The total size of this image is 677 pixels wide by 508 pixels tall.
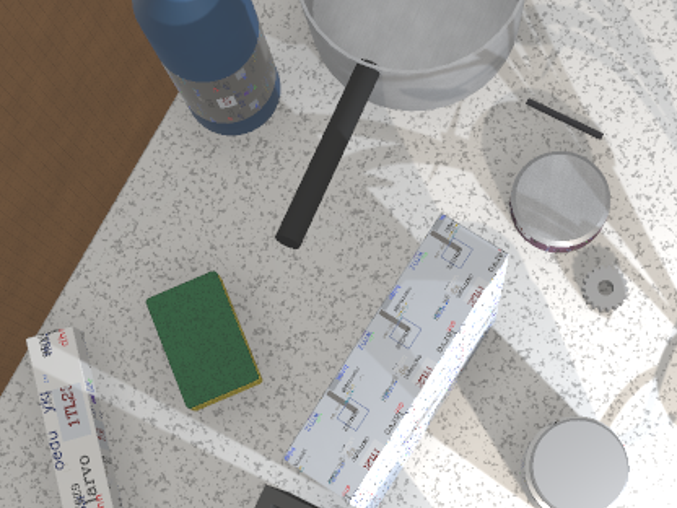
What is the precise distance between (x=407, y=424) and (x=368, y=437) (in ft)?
0.209

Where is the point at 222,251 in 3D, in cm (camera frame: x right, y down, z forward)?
(-10.4, -0.2, 127.8)

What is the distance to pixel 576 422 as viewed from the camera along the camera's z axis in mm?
1121

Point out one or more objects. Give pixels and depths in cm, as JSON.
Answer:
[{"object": "gear", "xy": [609, 279], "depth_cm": 123.4}, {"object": "bottle", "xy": [207, 35], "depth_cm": 106.4}, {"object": "can", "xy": [560, 202], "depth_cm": 122.8}]

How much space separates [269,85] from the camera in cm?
124.3

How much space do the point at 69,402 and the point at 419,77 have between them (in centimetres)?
40.7

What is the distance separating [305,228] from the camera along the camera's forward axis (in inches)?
44.69

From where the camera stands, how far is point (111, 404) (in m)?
1.258

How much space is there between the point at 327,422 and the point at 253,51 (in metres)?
0.347

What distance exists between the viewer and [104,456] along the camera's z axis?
1224 mm

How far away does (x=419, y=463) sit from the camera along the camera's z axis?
1228 millimetres

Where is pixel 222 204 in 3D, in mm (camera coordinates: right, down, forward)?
(-105, -45, 1287)

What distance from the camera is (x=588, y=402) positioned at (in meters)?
1.228

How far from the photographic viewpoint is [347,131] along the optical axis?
3.818 ft
